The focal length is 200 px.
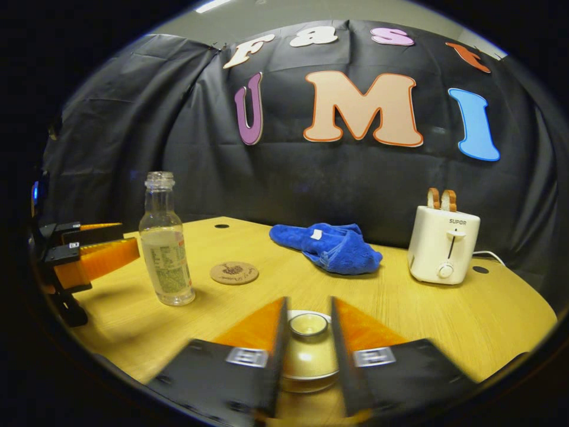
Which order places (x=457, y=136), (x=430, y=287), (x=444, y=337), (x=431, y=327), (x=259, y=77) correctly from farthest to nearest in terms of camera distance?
(x=259, y=77) → (x=457, y=136) → (x=430, y=287) → (x=431, y=327) → (x=444, y=337)

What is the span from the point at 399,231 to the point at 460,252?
11.72 inches

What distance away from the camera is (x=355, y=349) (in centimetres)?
6.8

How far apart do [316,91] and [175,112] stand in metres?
0.869

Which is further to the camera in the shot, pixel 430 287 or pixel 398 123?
pixel 398 123

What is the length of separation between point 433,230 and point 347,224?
0.345 m

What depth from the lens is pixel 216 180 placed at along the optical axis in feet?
2.797

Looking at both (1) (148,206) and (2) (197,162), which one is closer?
(1) (148,206)

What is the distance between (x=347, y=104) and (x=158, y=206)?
24.94 inches

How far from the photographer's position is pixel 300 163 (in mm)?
656

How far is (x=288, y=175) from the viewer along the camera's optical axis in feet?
2.251

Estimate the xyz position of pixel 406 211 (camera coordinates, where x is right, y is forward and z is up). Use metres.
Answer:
(0.383, 0.511, 0.010)

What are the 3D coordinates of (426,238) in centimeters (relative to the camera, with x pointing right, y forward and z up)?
(28.5, 30.5, -5.6)

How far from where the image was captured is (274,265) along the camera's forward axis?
419mm

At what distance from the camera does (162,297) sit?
21.2cm

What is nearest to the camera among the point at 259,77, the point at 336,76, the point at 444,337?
the point at 444,337

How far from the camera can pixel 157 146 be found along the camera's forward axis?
0.886 meters

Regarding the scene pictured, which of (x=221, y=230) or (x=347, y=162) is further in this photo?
(x=221, y=230)

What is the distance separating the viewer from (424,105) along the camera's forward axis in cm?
39.9

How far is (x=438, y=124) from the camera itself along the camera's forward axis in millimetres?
392

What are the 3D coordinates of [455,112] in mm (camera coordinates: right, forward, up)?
(535, 343, 390)

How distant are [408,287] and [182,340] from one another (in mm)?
401

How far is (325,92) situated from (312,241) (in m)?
0.589
